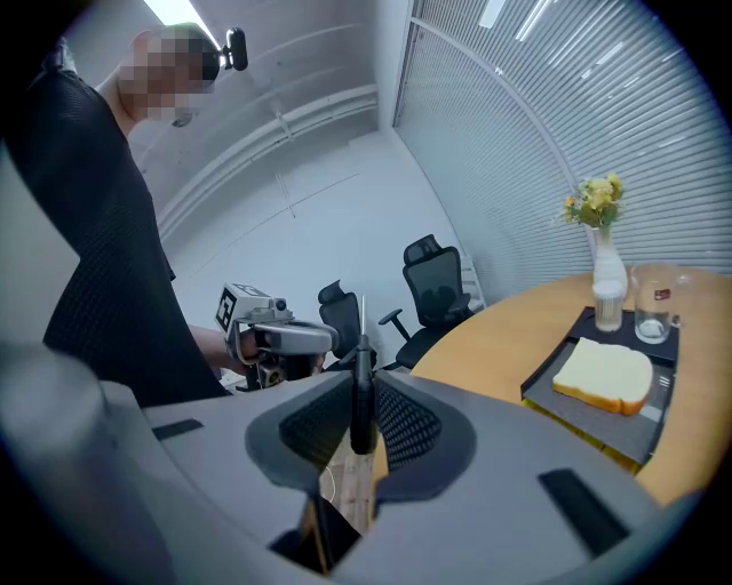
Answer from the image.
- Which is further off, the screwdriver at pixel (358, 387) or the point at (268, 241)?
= point at (268, 241)
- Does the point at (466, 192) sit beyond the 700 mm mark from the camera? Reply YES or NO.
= YES.
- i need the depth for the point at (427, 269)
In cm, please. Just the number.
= 133.2
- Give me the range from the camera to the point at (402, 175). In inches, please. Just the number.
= 66.3
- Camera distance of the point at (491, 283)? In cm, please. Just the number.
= 127.0
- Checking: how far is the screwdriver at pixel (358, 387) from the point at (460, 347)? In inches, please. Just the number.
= 19.4
